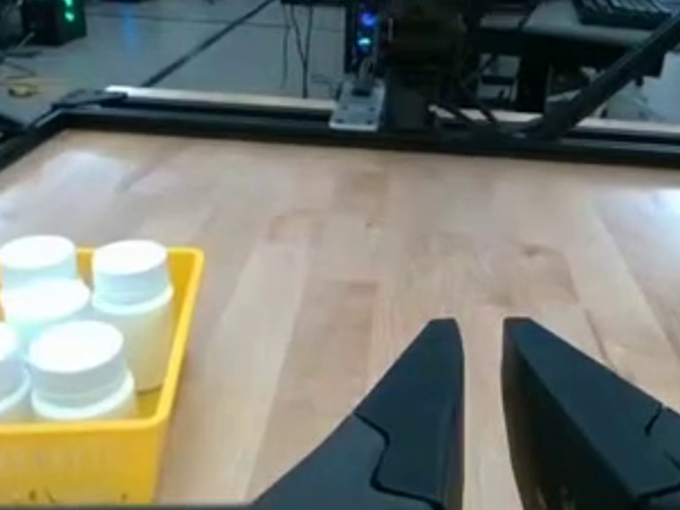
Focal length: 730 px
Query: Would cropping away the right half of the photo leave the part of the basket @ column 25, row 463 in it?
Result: yes
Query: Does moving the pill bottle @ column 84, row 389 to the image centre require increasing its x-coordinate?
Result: yes
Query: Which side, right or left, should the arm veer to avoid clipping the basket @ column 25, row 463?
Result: right
